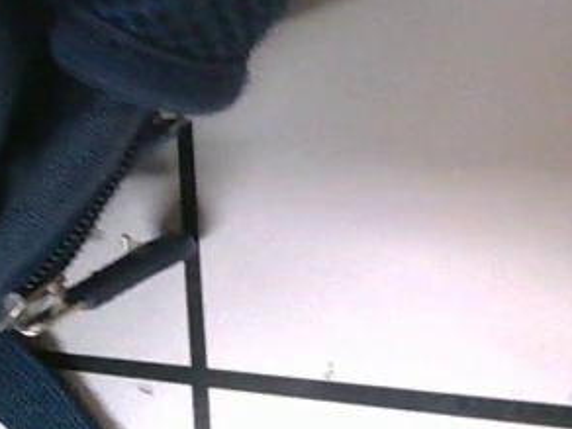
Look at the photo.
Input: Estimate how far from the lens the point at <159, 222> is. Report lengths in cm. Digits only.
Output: 15.9
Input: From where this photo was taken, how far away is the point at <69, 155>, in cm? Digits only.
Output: 10.7
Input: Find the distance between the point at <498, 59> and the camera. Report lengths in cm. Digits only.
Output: 12.8
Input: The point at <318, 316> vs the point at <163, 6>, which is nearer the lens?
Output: point at <163, 6>
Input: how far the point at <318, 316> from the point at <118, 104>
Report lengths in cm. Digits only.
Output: 6.2
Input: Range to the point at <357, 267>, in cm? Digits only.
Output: 14.3
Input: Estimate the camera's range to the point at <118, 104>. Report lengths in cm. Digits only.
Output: 10.4
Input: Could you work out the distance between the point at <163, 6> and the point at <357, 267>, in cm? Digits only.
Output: 6.6
